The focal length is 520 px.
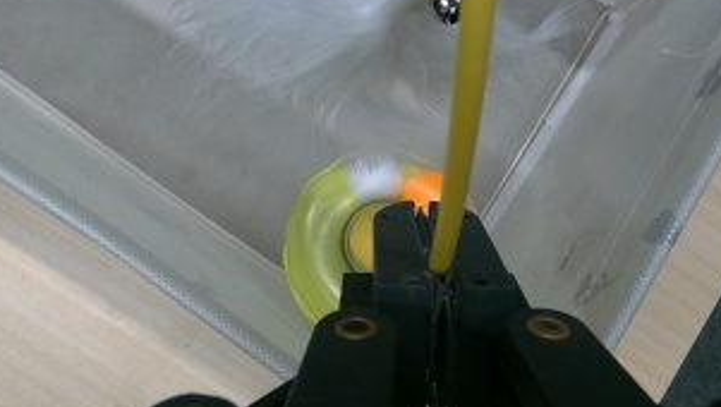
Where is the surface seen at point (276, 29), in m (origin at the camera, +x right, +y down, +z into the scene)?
(-0.055, -0.114, 0.345)

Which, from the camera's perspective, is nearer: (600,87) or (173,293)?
(173,293)

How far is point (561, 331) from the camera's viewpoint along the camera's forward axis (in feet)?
0.238

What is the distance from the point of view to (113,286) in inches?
13.35

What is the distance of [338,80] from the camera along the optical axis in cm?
34.2

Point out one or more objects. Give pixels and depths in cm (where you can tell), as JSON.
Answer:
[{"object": "thin yellow rod", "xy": [465, 80]}, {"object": "white feather", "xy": [331, 17], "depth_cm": 34.5}, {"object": "yellow-green ring toy", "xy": [317, 243]}]

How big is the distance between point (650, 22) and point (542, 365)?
0.914 ft

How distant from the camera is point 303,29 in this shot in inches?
13.57

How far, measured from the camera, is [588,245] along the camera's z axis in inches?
7.38

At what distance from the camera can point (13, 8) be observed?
13.57 inches

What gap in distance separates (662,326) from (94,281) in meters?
0.372

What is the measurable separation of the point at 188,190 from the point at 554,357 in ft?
0.993

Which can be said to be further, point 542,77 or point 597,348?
point 542,77

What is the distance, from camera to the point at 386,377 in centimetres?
6.4

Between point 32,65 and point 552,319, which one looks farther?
point 32,65

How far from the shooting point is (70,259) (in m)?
0.340

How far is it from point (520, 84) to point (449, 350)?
292 millimetres

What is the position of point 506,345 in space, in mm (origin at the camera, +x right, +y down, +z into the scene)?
(21, 20, 72)
